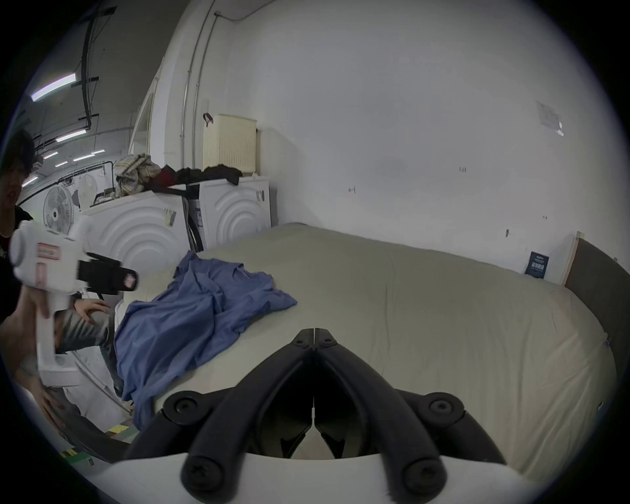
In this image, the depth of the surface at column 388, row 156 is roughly 93 cm.
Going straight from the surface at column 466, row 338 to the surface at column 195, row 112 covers 244 cm.
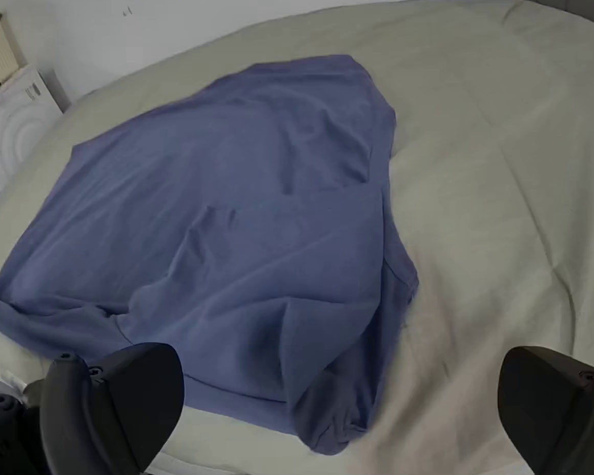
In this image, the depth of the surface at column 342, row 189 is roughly 25 cm.
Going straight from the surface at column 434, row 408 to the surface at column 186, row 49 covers 137 cm.
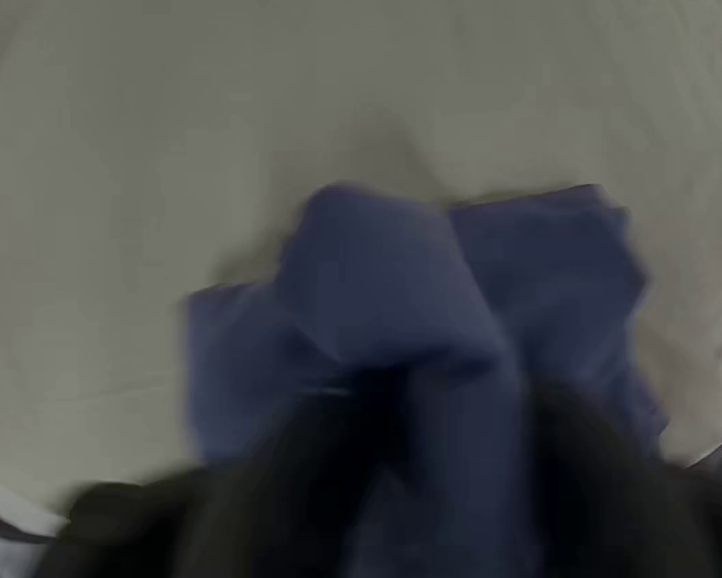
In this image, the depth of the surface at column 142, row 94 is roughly 24 cm.
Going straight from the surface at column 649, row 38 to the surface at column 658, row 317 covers 21 cm.
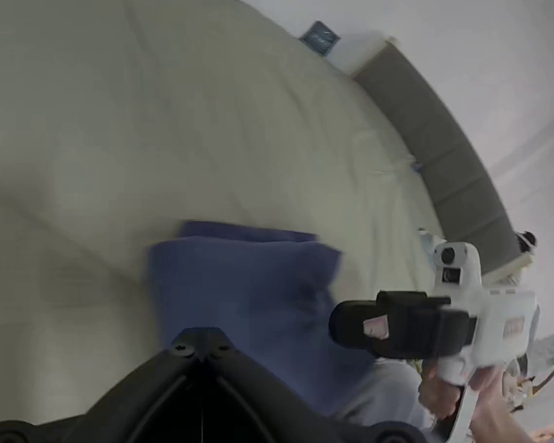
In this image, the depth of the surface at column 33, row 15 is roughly 17 cm.
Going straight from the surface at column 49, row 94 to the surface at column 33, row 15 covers 16 cm.
